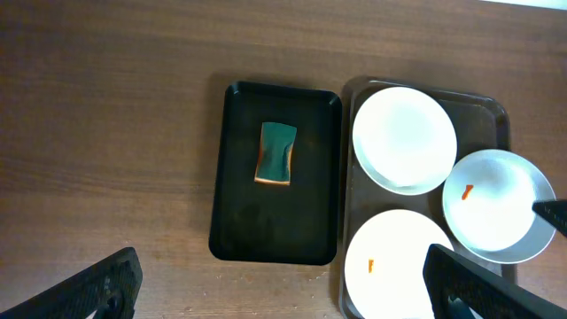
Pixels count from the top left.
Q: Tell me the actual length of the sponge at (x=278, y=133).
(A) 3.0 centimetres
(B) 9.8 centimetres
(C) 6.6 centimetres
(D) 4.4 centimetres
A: B
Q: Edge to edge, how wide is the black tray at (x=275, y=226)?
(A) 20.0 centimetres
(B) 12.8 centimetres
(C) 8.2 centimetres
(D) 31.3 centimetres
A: A
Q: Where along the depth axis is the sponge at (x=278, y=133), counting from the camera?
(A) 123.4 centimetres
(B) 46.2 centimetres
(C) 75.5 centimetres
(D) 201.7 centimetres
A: B
